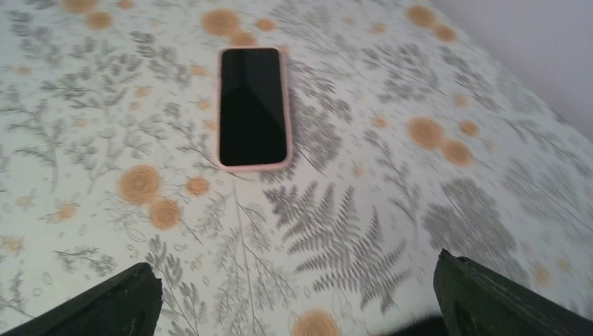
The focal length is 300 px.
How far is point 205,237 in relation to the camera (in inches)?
10.88

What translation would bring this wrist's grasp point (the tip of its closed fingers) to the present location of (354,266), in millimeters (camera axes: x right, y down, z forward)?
(51, 55, 183)

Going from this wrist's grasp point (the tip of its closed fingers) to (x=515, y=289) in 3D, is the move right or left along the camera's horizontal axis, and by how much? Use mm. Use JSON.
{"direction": "right", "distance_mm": 49}

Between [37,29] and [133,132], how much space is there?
0.601 ft

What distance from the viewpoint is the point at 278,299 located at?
26.3 cm

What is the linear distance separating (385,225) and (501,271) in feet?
0.393

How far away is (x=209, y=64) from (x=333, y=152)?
0.176 m

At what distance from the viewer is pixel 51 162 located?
289 millimetres

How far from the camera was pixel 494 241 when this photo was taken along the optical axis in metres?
0.298

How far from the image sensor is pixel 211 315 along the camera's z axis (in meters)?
0.254

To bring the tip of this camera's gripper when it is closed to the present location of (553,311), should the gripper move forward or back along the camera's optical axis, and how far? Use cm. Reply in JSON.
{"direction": "back", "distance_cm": 3.6}

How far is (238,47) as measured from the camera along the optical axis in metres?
0.357

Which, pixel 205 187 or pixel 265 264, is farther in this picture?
pixel 205 187

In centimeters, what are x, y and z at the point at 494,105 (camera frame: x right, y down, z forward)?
(23.8, -7.9, 35.9)

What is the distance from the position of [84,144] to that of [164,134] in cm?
7.8

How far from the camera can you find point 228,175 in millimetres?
299

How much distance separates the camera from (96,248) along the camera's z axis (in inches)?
10.43

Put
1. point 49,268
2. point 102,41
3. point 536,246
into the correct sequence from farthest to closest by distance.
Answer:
point 102,41
point 536,246
point 49,268

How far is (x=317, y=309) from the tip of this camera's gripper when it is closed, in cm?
18.9

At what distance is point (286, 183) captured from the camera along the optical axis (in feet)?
0.990

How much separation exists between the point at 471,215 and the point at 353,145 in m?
0.140

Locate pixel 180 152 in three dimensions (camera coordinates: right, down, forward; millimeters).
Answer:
(-119, -18, 304)

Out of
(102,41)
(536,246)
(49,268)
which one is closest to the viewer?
(49,268)

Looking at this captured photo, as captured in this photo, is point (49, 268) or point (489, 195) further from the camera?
point (489, 195)

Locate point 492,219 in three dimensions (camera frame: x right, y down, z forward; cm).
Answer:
(20.0, 5.0, 30.6)

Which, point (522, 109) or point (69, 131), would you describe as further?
point (522, 109)

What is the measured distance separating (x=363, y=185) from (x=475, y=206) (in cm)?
11.9
